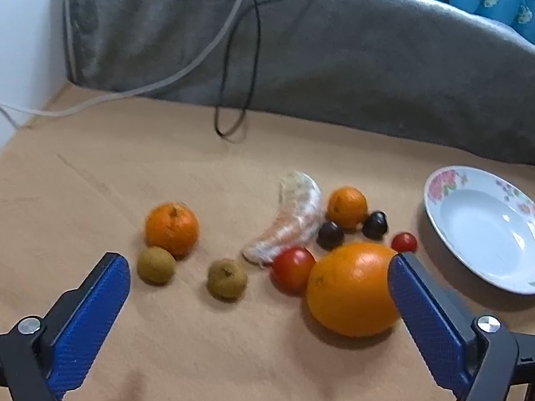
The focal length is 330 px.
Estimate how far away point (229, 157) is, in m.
0.34
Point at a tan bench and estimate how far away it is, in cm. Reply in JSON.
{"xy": [211, 385], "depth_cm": 16.2}
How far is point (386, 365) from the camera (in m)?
0.18
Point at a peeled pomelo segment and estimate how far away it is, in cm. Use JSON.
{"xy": [293, 221], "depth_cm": 25.7}
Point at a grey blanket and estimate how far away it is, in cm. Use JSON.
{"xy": [347, 56], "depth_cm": 37.2}
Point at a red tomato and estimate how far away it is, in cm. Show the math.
Pixel: (291, 268)
Endpoints: (282, 292), (300, 245)
Size in the image = √((300 - 282)² + (292 - 245)²) = 50 px
Real size ≈ 3.6 cm
Distance from the camera = focal length · real size / size in the image = 330 · 3.6 / 50 = 23.8 cm
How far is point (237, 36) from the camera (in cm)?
37.1
